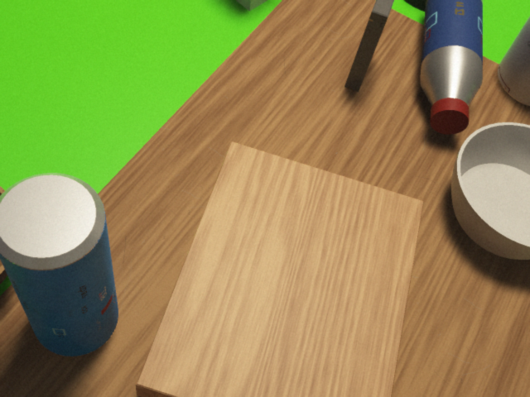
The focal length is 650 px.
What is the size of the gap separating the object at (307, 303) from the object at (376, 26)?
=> 0.11m.
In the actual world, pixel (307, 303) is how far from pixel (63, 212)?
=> 0.18m.
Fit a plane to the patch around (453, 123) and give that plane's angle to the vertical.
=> 0°.
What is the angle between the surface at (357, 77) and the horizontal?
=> 90°.
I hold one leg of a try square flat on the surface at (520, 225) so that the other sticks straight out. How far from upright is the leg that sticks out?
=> 0°.
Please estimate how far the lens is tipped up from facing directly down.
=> 33°.
